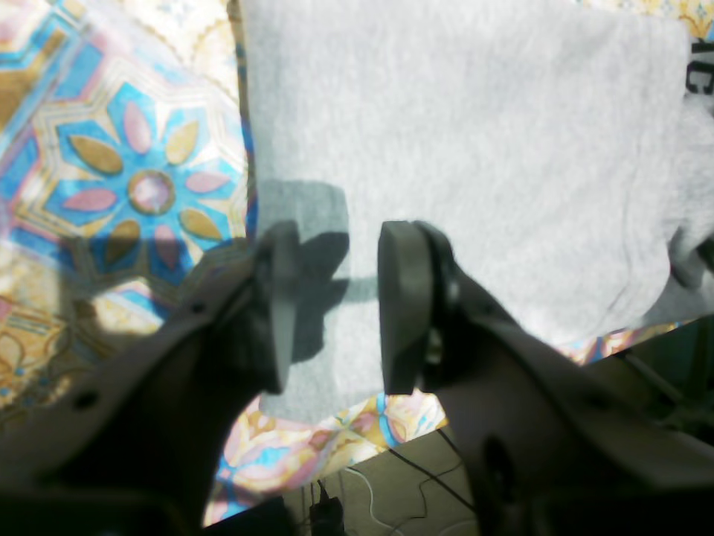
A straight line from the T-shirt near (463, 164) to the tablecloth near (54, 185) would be 16.7 cm long.
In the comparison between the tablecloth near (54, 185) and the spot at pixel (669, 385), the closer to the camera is the tablecloth near (54, 185).
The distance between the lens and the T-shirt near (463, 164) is 19.2 cm.
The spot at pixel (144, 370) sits 6.7 cm from the camera.
